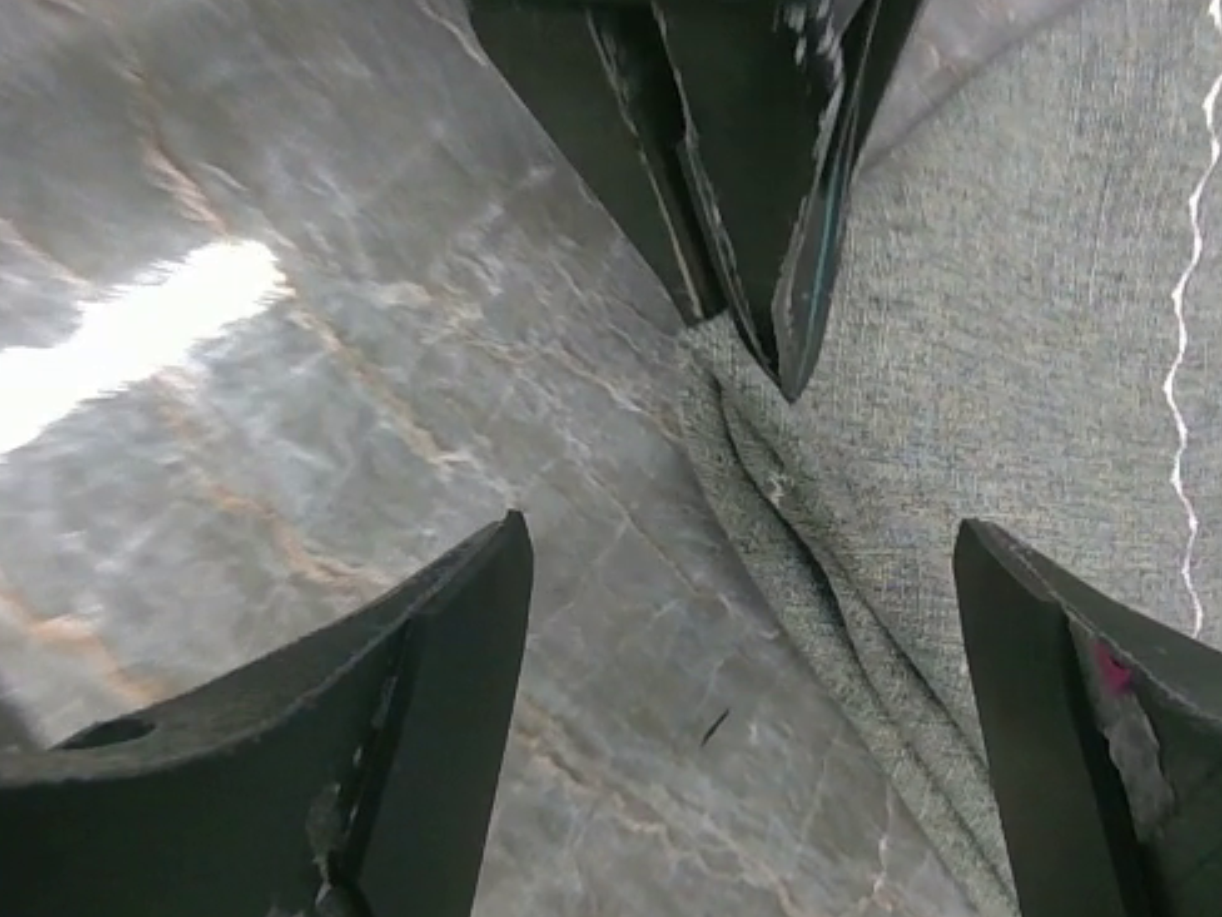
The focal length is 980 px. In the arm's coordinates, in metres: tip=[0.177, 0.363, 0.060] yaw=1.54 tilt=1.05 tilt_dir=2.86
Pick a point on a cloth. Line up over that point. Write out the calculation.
Cloth: at (1190, 314)
Spot straight below the gripper: (643, 546)
Error right in the picture ~ 0.146 m
Error up in the picture ~ 0.060 m
Picture right, in the arm's axes = (cos(yaw), sin(yaw)) = (cos(1.54), sin(1.54)) = (0.031, 1.000)
Picture up, in the arm's axes = (-sin(yaw), cos(yaw)) = (-1.000, 0.031)
Move = error right * picture right + error up * picture up = 0.146 * (0.031, 1.000) + 0.060 * (-1.000, 0.031) = (-0.055, 0.148) m
New position = tip + move = (0.177, 0.363) + (-0.055, 0.148) = (0.122, 0.511) m
Distance to move = sqrt((-0.055)**2 + 0.148**2) = 0.158 m
Lined up before moving (within 0.02 m)? 0.158 >= 0.02, so no
